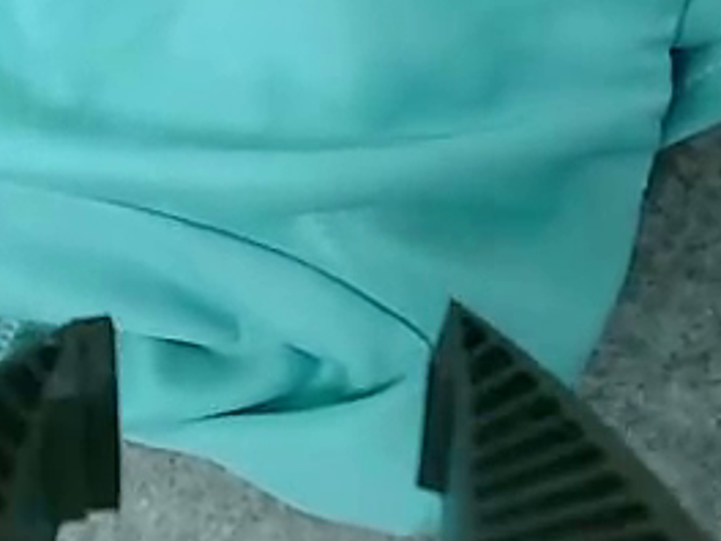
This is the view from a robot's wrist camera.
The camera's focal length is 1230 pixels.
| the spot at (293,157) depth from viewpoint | 0.210 meters |
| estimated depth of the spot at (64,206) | 0.206 meters |
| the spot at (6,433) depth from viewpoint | 0.109 meters |
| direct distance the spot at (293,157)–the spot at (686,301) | 0.089 meters |
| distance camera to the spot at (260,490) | 0.249 meters |
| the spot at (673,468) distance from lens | 0.255 meters |
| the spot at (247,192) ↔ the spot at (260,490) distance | 0.069 meters |
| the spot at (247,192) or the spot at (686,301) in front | the spot at (247,192) |
